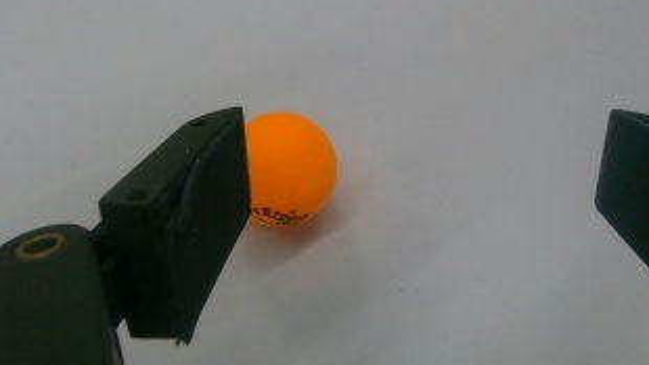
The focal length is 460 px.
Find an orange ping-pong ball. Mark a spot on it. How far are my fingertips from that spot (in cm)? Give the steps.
Where the fingertips would meet: at (417, 136), depth: about 11.2 cm
Orange ping-pong ball: at (289, 166), depth: about 15.0 cm
Forward = object depth - fingertip depth = 15.0 - 11.2 = 3.8 cm
Right of the fingertips: about -3.9 cm
Down from the fingertips: about 1.1 cm
Total distance = sqrt(forward^2 + right^2 + down^2) = sqrt(3.8^2 + (-3.9)^2 + 1.1^2) = 5.6 cm
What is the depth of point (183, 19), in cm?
22.6
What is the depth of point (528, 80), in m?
0.238
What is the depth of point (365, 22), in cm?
24.5
